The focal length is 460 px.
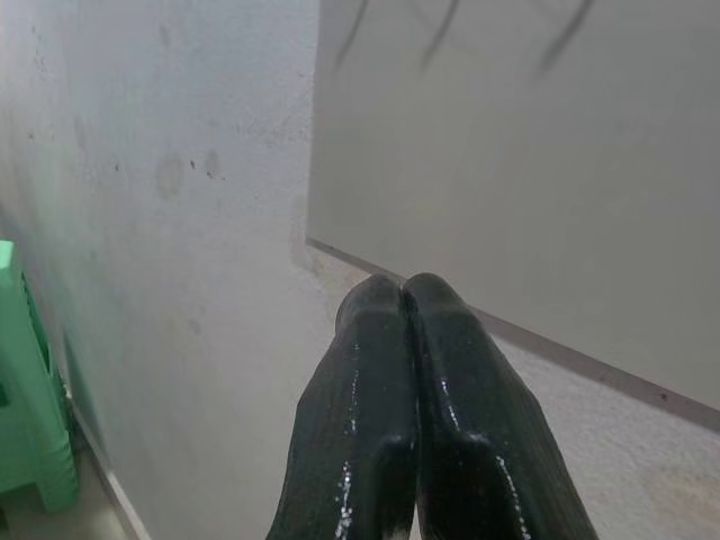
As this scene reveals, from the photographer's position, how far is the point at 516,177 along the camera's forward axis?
0.188 meters

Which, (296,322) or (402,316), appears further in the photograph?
(296,322)

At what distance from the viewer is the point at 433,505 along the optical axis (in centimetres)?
6.3

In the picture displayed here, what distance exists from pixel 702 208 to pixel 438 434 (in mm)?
135

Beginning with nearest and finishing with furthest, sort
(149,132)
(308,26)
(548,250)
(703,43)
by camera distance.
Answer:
1. (703,43)
2. (548,250)
3. (308,26)
4. (149,132)

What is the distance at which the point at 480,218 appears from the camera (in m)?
0.204

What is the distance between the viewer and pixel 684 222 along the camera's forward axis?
0.149 metres

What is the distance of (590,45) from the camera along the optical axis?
0.524 feet

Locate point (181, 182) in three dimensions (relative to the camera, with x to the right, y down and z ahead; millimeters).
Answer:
(-175, -78, 449)

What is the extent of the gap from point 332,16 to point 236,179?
0.159m

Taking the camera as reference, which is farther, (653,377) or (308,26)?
(308,26)

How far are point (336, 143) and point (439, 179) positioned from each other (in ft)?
0.253

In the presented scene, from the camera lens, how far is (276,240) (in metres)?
0.338

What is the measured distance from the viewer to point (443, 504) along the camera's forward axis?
61 millimetres

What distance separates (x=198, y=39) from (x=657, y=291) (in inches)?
14.51

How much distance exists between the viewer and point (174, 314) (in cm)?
54.1

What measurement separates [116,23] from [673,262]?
1.891 feet

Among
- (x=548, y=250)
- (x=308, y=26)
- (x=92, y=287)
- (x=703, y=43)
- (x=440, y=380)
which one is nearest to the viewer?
(x=440, y=380)

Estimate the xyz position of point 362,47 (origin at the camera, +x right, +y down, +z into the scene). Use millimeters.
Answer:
(1, -111, 237)

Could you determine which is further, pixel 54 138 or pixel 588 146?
pixel 54 138

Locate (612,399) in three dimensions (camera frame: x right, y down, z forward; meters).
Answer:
(0.099, 0.054, 0.178)

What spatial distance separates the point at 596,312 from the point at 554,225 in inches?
1.45

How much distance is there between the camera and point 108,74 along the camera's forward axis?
55.7 cm
